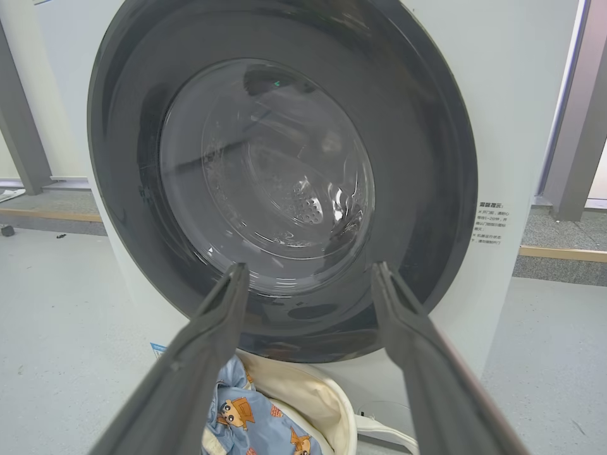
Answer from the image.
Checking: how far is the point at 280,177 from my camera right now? Estimated at 41.4 cm.
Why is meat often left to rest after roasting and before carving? Resting allows the meat to retain more of its juices when it is carved.
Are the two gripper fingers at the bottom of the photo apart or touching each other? Apart.
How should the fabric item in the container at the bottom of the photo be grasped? Gently pinch a loose fold.
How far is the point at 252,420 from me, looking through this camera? Close to 41.9 cm.
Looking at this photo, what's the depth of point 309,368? Maybe 46.9 cm.
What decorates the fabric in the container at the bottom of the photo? The blue fabric is printed with brown cartoon animal figures.
